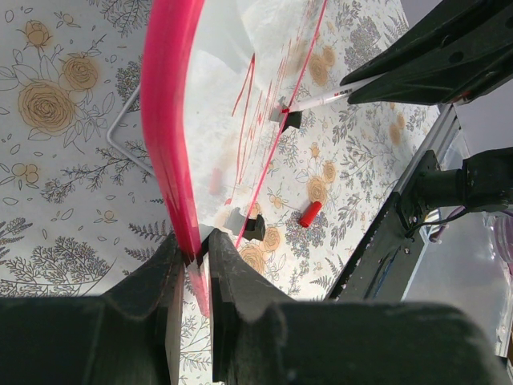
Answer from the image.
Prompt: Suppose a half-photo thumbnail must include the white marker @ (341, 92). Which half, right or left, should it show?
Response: right

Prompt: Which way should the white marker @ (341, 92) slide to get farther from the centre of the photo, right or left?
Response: right

